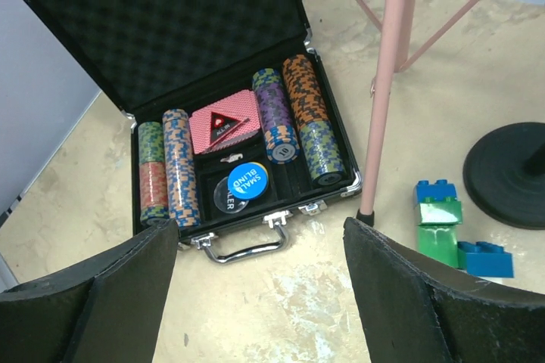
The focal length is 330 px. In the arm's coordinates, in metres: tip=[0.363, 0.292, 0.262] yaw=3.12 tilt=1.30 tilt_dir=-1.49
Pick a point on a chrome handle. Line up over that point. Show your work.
Chrome handle: pixel (250, 251)
Going straight down, the gripper lands at: (340, 305)
Offset right in the picture ≈ -0.096 m
Offset up in the picture ≈ 0.065 m
Picture right, in the arm's axes = (cos(yaw), sin(yaw)) = (cos(3.12), sin(3.12)) = (-1.000, 0.022)
Picture up, in the arm's axes = (-sin(yaw), cos(yaw)) = (-0.022, -1.000)
Move = offset right · picture right + offset up · picture up = -0.096 · (-1.000, 0.022) + 0.065 · (-0.022, -1.000) = (0.095, -0.067) m
New position = tip + move = (0.363, 0.292) + (0.095, -0.067) = (0.458, 0.225) m
Length of the move = √(0.095² + (-0.067)²) = 0.116 m
Lined up already (within 0.02 m)? 0.116 ≥ 0.02, so no
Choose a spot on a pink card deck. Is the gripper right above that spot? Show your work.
Pink card deck: pixel (226, 128)
Going straight down, the gripper lands at: (340, 305)
Offset right in the picture ≈ -0.119 m
Offset up in the picture ≈ 0.225 m
Picture right, in the arm's axes = (cos(yaw), sin(yaw)) = (cos(3.12), sin(3.12)) = (-1.000, 0.022)
Picture up, in the arm's axes = (-sin(yaw), cos(yaw)) = (-0.022, -1.000)
Move = offset right · picture right + offset up · picture up = -0.119 · (-1.000, 0.022) + 0.225 · (-0.022, -1.000) = (0.114, -0.228) m
New position = tip + move = (0.363, 0.292) + (0.114, -0.228) = (0.477, 0.064) m
Length of the move = √(0.114² + (-0.228)²) = 0.255 m
Lined up (within 0.02 m)? 0.255 ≥ 0.02, so no
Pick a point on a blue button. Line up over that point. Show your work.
Blue button: pixel (247, 181)
Going straight down, the gripper lands at: (340, 305)
Offset right in the picture ≈ -0.092 m
Offset up in the picture ≈ 0.148 m
Picture right, in the arm's axes = (cos(yaw), sin(yaw)) = (cos(3.12), sin(3.12)) = (-1.000, 0.022)
Picture up, in the arm's axes = (-sin(yaw), cos(yaw)) = (-0.022, -1.000)
Move = offset right · picture right + offset up · picture up = -0.092 · (-1.000, 0.022) + 0.148 · (-0.022, -1.000) = (0.089, -0.150) m
New position = tip + move = (0.363, 0.292) + (0.089, -0.150) = (0.452, 0.142) m
Length of the move = √(0.089² + (-0.150)²) = 0.174 m
Lined up already (within 0.02 m)? 0.174 ≥ 0.02, so no
